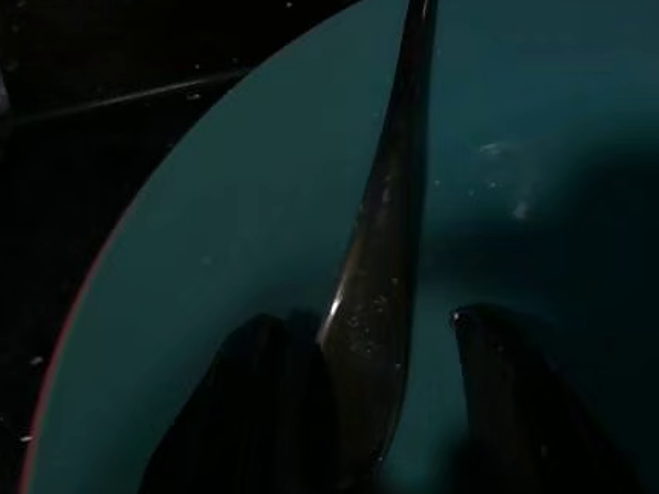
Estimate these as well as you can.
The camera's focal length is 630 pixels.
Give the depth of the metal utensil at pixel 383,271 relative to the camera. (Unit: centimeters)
It's 11.2 cm away.
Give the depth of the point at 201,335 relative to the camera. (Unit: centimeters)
It's 11.3 cm away.
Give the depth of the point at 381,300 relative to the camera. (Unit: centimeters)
It's 11.0 cm away.
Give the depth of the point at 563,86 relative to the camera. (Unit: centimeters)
It's 12.4 cm away.
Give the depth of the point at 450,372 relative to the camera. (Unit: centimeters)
It's 11.1 cm away.
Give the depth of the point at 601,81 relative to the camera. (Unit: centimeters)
It's 12.2 cm away.
